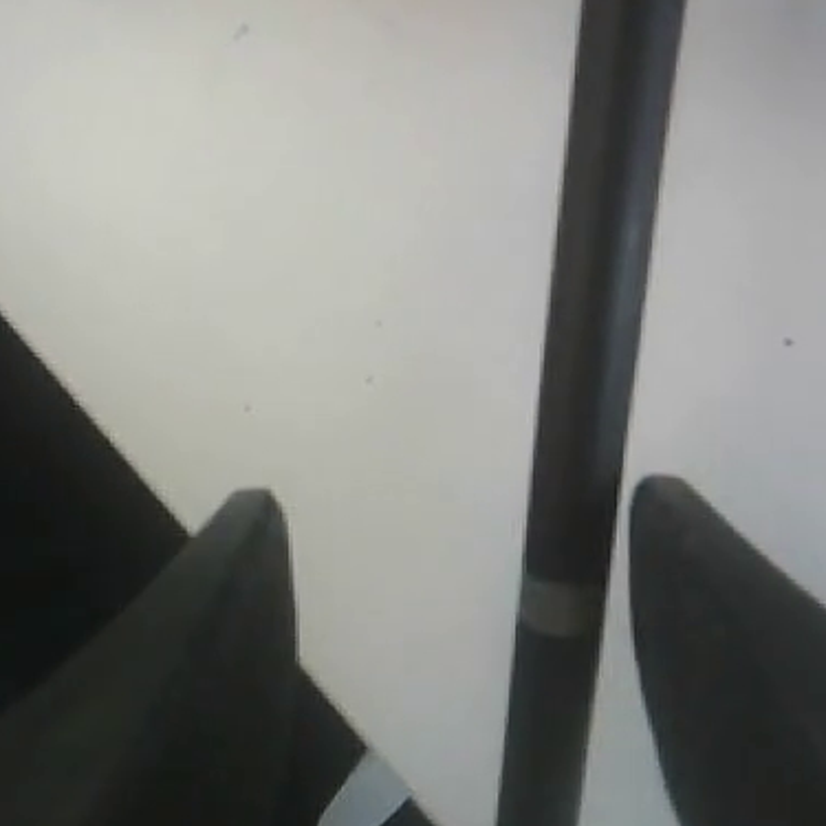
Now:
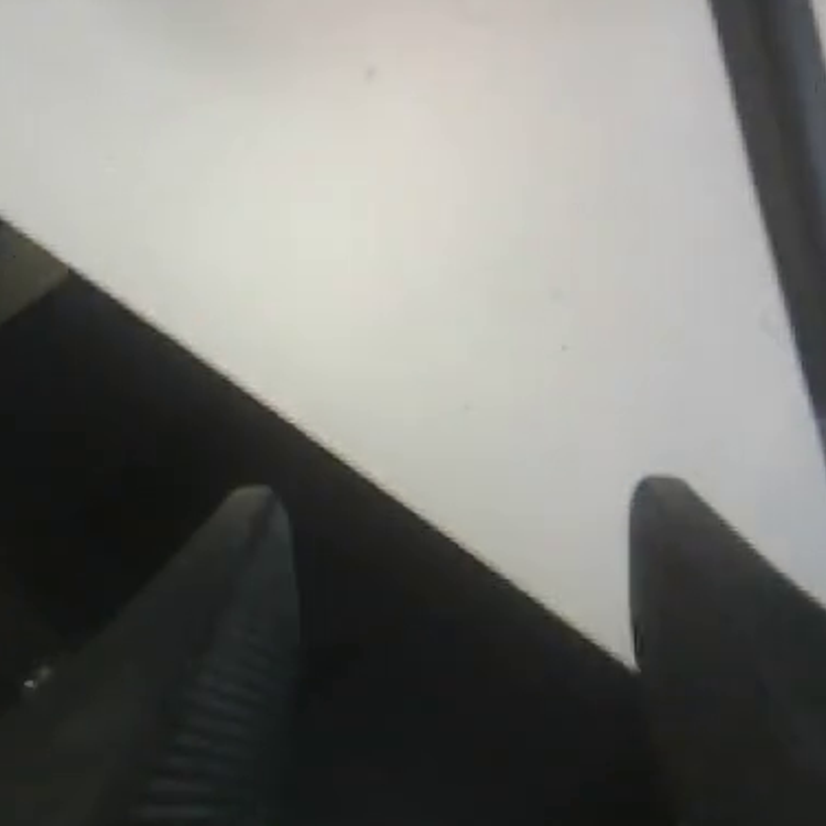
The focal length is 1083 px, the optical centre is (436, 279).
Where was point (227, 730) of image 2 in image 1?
on the gripper
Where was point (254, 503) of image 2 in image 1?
on the gripper
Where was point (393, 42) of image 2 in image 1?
[271, 14]
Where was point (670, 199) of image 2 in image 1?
[511, 277]
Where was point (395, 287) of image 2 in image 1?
[196, 271]
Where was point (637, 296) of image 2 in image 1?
[448, 362]
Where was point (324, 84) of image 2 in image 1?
[182, 31]
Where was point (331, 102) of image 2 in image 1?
[184, 52]
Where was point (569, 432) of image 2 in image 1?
[336, 477]
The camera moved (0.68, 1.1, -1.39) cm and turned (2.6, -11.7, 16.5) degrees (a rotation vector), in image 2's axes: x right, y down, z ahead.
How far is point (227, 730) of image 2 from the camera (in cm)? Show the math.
Same point in image 1: it moves with the camera, so can't triangulate
Depth by eye ≈ 8.1 cm
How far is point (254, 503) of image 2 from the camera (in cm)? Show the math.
Same point in image 1: it moves with the camera, so can't triangulate
Depth by eye ≈ 11.4 cm
